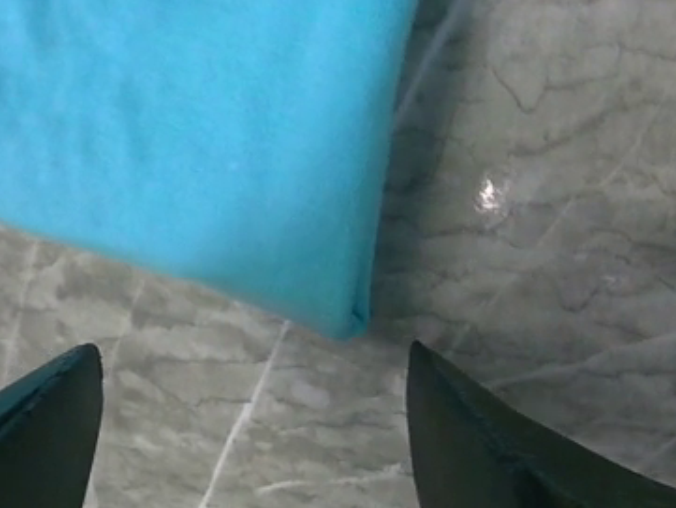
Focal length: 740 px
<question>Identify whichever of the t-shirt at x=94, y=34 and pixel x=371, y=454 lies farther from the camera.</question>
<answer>Pixel x=371, y=454.</answer>
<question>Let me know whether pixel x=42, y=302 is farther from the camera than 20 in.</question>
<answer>No.</answer>
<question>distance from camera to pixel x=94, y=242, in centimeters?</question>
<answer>16 cm.</answer>
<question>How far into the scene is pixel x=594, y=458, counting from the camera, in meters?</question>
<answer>0.09 m.</answer>
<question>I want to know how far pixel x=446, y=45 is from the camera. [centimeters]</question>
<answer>13 cm.</answer>
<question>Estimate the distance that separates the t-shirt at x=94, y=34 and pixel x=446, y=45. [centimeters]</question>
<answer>7 cm.</answer>
